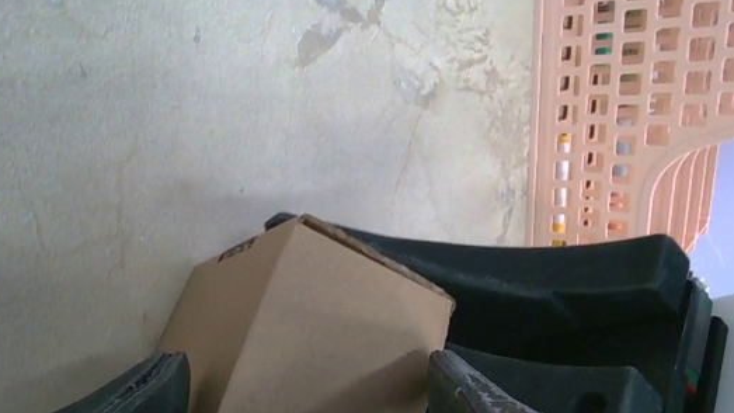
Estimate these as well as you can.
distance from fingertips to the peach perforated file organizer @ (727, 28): 37.7 cm.
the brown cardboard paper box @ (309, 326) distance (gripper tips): 1.1 cm.
